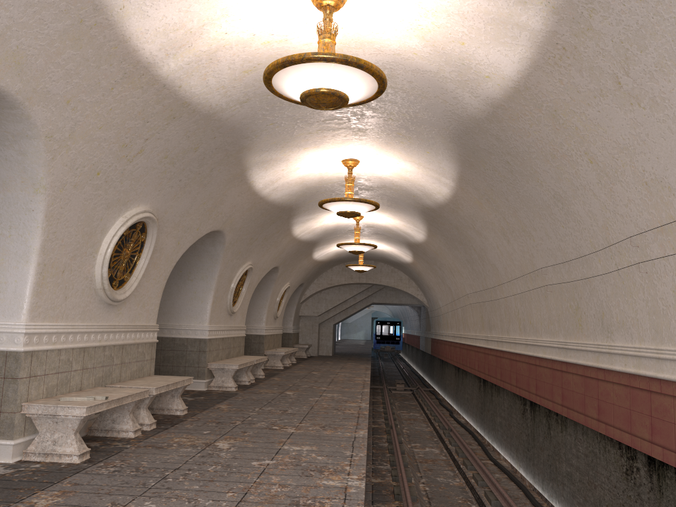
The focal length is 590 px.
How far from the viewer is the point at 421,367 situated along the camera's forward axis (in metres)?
29.7

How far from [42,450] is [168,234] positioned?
3486 millimetres

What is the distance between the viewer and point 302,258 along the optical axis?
58.8 ft

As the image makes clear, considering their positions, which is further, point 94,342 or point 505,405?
point 505,405

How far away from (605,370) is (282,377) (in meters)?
9.58

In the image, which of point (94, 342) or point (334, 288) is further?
point (334, 288)

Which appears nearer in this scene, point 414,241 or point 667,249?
point 667,249

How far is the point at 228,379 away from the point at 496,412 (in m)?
5.35

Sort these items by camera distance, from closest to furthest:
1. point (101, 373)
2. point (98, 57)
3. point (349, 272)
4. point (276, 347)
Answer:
point (98, 57) → point (101, 373) → point (276, 347) → point (349, 272)

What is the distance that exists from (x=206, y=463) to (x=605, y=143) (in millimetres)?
4481

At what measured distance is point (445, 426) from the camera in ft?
44.9

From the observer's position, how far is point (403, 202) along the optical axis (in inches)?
469

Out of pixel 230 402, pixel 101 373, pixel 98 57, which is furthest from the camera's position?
pixel 230 402

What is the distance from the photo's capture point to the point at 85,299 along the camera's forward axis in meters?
6.40

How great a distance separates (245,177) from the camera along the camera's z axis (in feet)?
29.2

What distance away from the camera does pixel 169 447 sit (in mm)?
6014

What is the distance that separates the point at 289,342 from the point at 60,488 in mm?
18725

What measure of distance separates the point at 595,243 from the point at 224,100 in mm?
4156

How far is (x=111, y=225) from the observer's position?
6.50 meters

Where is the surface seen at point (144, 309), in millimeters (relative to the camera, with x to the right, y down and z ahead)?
(-2667, 768, 8058)

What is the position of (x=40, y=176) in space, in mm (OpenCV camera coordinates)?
(-2557, -661, 5033)

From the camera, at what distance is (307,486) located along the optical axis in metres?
4.78

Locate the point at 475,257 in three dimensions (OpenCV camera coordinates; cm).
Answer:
(269, 8, 1145)
